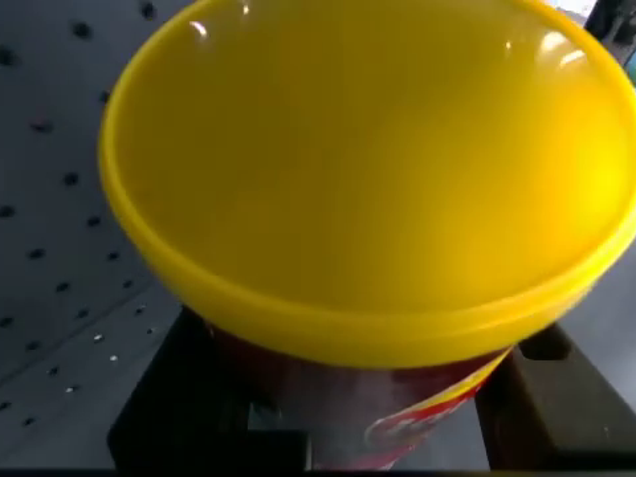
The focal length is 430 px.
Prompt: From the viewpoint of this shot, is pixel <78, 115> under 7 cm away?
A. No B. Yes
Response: A

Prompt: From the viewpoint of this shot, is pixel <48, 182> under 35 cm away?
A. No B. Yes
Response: B

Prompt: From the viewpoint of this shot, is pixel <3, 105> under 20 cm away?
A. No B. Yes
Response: B

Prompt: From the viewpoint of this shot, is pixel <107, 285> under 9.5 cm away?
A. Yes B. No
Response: B

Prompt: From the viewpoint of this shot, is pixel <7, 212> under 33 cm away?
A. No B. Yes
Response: B

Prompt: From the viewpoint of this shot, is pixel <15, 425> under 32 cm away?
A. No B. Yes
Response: B

